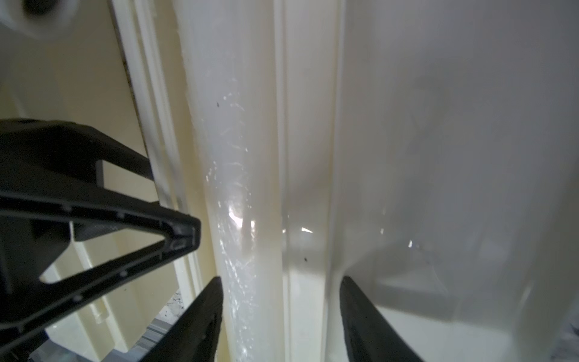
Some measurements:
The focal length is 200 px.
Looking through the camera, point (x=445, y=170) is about three inches away.
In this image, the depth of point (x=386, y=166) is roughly three inches.
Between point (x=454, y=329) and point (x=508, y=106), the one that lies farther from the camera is point (x=454, y=329).
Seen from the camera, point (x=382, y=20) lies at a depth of three inches.
